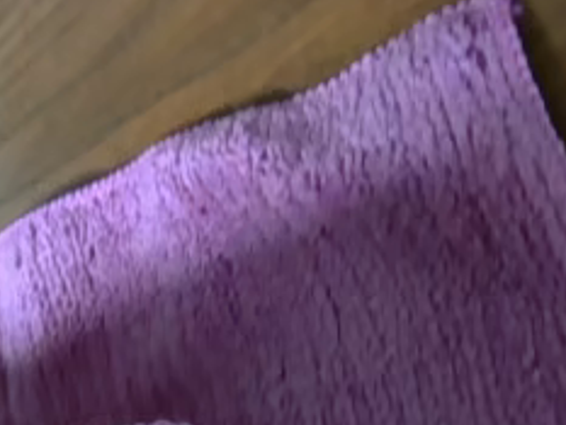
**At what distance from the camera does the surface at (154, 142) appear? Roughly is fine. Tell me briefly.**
The z-distance from the camera to the surface at (154, 142) is 20 centimetres.

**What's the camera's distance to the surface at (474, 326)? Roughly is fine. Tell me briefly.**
Seen from the camera, the surface at (474, 326) lies at a depth of 14 centimetres.

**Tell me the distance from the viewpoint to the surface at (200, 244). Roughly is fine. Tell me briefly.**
In this image, the depth of the surface at (200, 244) is roughly 18 centimetres.

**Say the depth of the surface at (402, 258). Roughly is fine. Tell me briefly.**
Measured from the camera, the surface at (402, 258) is 15 centimetres away.

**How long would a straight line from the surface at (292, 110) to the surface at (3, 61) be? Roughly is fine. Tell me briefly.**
The distance separating the surface at (292, 110) and the surface at (3, 61) is roughly 11 centimetres.

